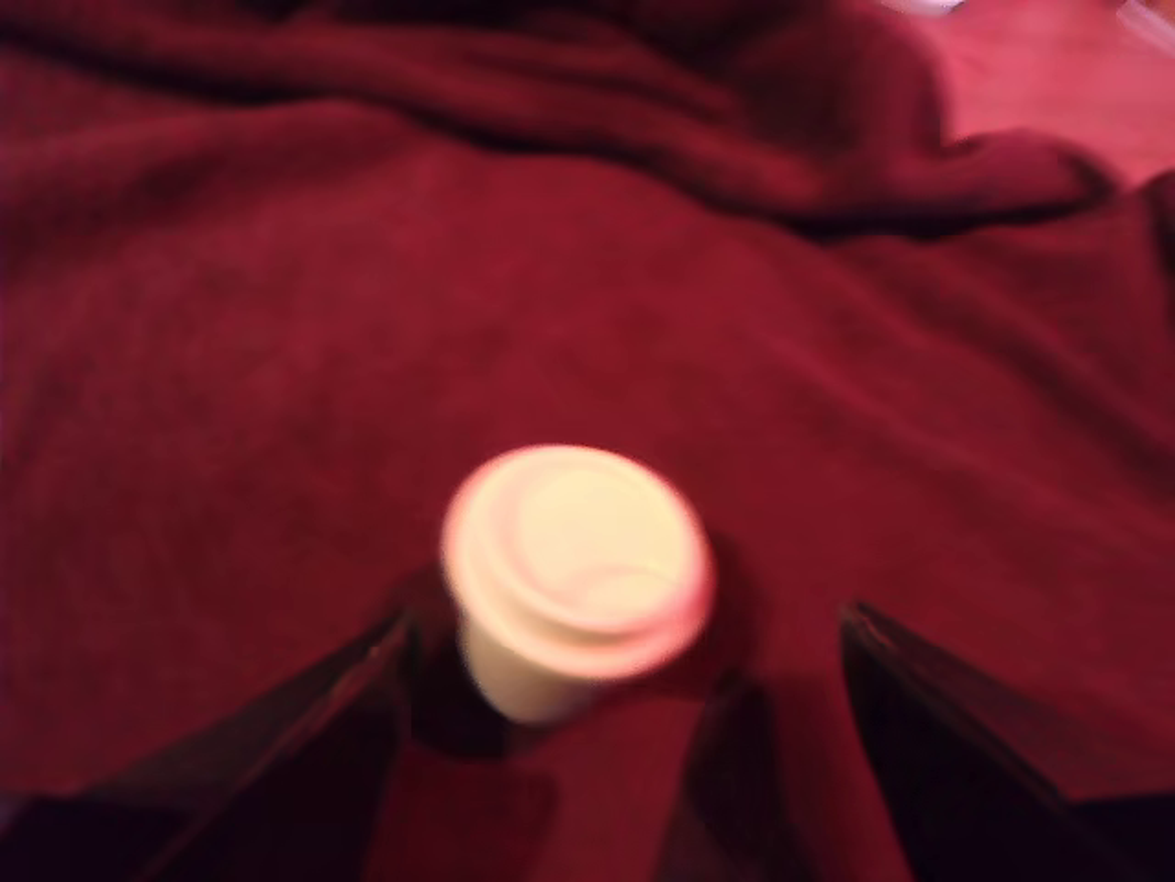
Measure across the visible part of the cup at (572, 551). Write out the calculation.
Actual size ≈ 3.5 cm
Edges: (546, 446), (606, 689)
Apparent size = √((606 - 546)² + (689 - 446)²) = 250 px
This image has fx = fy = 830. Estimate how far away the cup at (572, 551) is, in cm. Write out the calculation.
Depth = focal length · actual size / apparent size = 830 · 3.5 / 250 = 11.6 cm
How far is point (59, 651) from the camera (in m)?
0.122
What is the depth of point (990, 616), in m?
0.170
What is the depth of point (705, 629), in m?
0.152
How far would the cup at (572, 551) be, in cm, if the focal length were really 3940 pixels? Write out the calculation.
Depth = focal length · actual size / apparent size = 3940 · 3.5 / 250 = 55.2 cm
